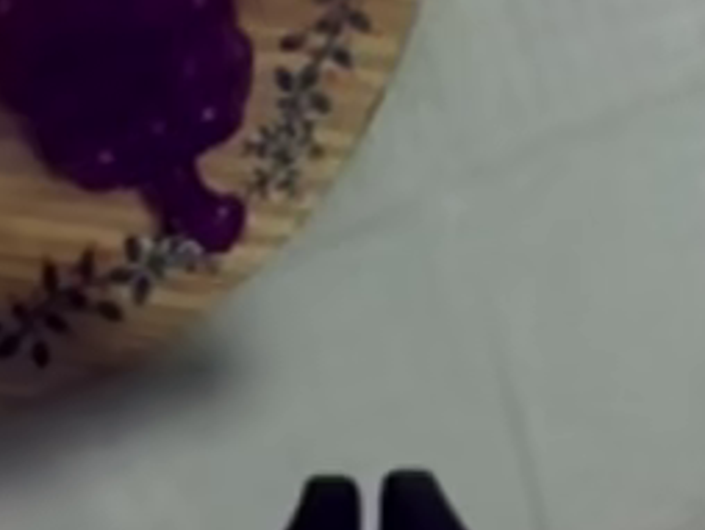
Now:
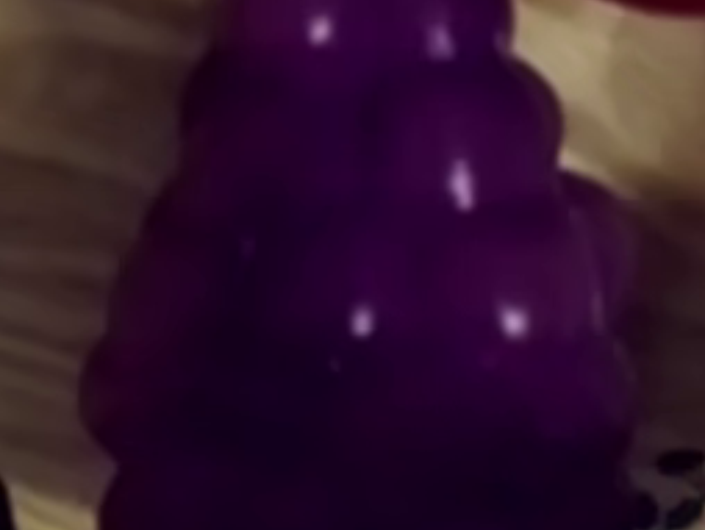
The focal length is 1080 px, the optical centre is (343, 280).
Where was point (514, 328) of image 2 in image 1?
out of view
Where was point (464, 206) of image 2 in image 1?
out of view
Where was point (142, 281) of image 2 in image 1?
out of view
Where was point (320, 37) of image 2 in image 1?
out of view
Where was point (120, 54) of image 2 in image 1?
out of view
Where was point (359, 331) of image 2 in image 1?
out of view
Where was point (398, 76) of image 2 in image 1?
out of view
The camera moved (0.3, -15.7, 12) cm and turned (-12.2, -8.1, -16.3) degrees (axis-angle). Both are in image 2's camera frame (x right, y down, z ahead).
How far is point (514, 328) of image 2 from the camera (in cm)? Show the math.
Match in image 1: out of view, so can't triangulate
Estimated depth ≈ 10.7 cm
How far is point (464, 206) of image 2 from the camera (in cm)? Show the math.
Match in image 1: out of view, so can't triangulate
Estimated depth ≈ 10.7 cm
